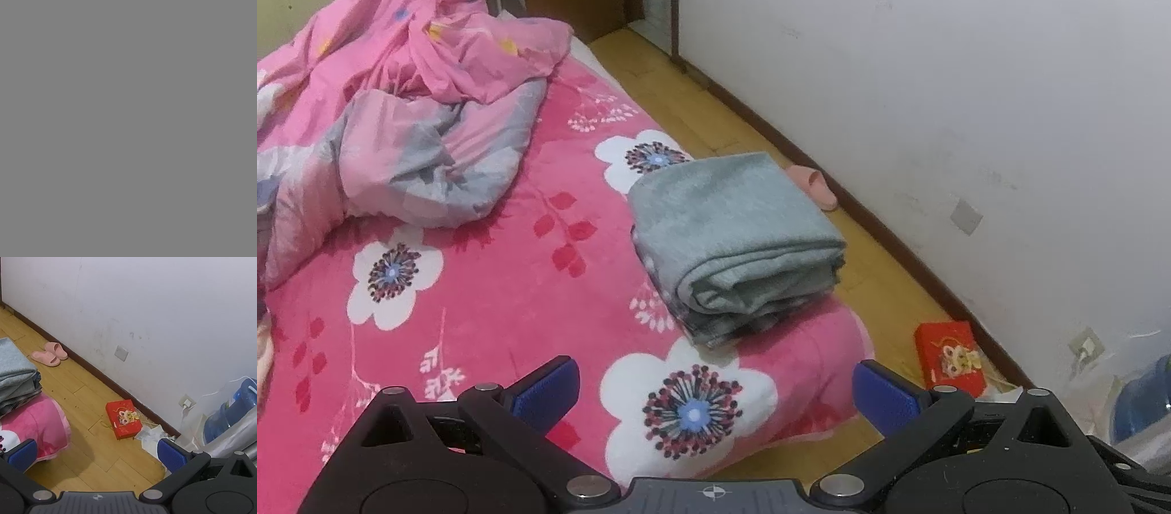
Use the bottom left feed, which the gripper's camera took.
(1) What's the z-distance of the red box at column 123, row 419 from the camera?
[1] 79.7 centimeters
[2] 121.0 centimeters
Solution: 2
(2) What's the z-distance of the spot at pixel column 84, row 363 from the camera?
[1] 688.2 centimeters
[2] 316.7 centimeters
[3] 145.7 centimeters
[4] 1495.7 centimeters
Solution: 3
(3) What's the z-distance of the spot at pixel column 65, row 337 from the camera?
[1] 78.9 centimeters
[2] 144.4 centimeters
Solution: 2
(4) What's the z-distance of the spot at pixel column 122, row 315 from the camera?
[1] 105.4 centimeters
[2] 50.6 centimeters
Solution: 1
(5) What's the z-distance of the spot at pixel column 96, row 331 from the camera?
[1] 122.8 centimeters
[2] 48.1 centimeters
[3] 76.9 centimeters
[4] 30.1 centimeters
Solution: 1
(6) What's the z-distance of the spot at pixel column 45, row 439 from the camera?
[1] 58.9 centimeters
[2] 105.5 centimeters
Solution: 1
